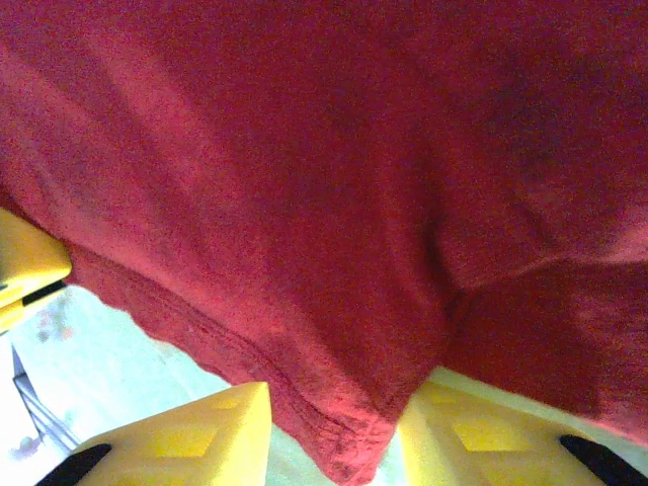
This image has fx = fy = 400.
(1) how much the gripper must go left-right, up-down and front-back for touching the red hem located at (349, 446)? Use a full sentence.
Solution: In the tool frame, the red hem located at (349, 446) is offset from the fingertips by 0.2 inches to the right, 0.7 inches down and 0.1 inches forward.
